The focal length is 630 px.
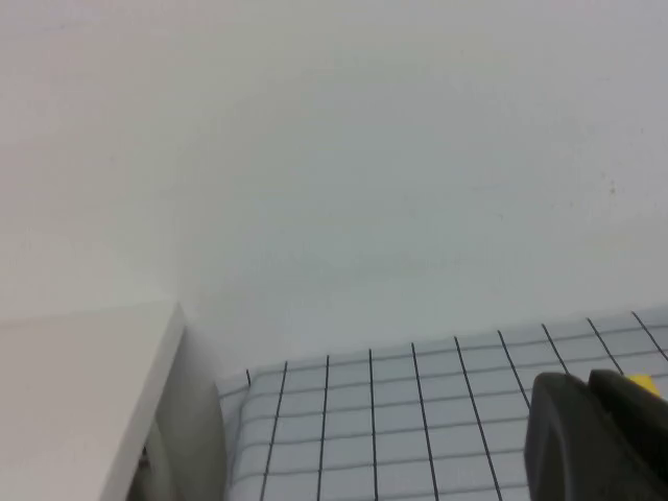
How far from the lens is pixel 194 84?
1.904ft

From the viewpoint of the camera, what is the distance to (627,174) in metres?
0.621

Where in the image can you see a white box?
[85, 408]

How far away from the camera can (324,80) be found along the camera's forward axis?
0.579 meters

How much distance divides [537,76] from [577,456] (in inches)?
21.65

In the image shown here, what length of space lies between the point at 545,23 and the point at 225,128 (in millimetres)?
301

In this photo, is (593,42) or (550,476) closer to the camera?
(550,476)

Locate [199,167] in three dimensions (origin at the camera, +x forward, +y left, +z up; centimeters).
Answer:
(61.6, 13.3, 8.7)

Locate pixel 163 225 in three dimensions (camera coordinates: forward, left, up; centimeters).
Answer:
(64.6, 17.6, 3.2)

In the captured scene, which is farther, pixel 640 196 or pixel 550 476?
pixel 640 196

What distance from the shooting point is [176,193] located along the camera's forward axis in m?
0.630

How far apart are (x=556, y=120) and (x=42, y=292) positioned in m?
0.547

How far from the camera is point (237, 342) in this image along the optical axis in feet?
2.311

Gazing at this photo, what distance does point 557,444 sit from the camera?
0.090 metres

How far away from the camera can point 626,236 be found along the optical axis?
64.8 centimetres

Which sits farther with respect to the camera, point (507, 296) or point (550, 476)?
point (507, 296)

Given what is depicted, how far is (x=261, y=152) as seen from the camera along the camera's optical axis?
0.609 meters

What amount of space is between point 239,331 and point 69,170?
9.37 inches
